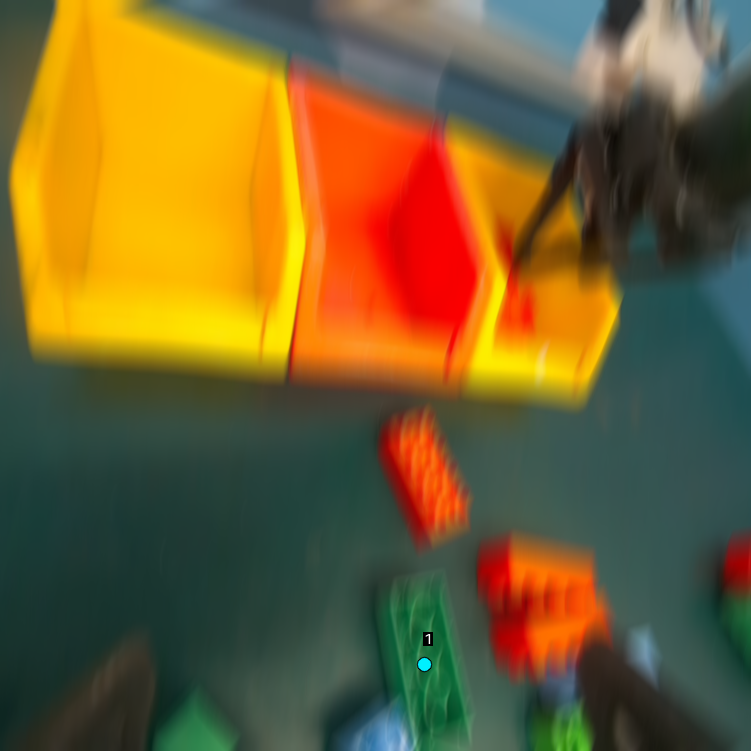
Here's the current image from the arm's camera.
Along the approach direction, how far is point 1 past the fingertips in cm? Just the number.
7.4
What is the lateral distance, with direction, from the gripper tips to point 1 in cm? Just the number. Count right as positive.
+3.5
